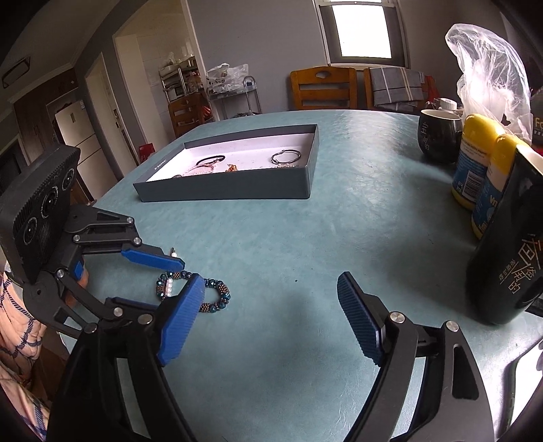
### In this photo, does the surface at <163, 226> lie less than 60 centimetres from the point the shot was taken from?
Yep.

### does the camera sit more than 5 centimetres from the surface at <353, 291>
Yep.

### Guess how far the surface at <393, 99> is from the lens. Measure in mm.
Approximately 811 millimetres.

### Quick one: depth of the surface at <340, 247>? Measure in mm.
Depth: 176 millimetres.

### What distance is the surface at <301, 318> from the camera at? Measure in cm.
That's 14 centimetres.

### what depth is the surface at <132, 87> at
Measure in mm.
It's roughly 1625 millimetres from the lens.

